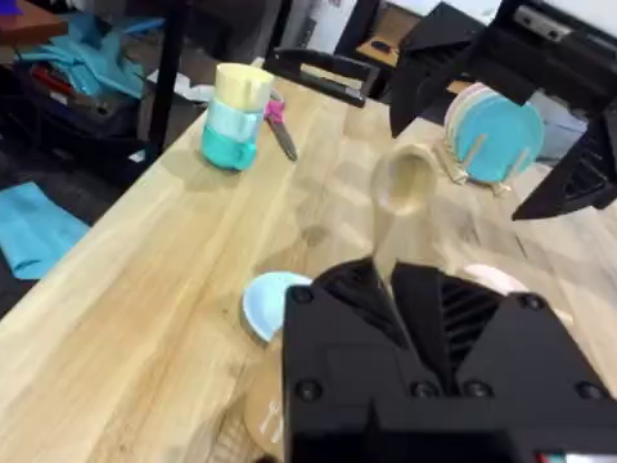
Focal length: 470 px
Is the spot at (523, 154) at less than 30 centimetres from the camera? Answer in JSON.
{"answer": false}
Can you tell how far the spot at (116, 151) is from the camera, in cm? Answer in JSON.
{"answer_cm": 179.9}
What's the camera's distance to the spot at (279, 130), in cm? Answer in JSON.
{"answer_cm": 60.9}
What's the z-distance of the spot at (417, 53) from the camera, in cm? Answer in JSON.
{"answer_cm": 34.2}
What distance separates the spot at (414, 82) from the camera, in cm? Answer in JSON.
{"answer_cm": 34.0}
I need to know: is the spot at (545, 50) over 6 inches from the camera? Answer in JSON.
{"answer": true}
